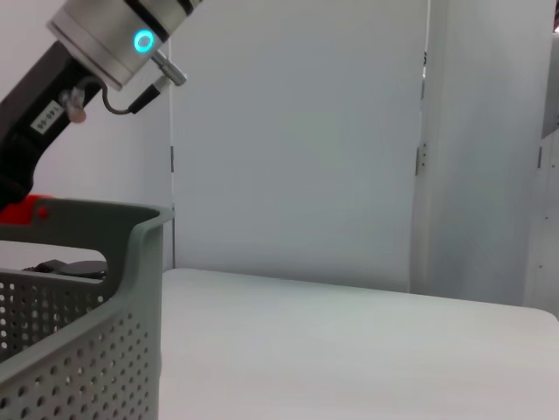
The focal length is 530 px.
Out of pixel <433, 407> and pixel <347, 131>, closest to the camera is pixel <433, 407>.
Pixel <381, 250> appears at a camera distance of 83.7 centimetres.
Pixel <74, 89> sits 32.0 centimetres from the camera.
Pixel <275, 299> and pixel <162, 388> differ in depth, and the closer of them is pixel <162, 388>.
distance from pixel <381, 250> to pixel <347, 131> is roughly 19.3 centimetres
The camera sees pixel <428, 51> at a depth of 77.8 centimetres.
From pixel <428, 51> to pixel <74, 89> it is 59.4 centimetres.
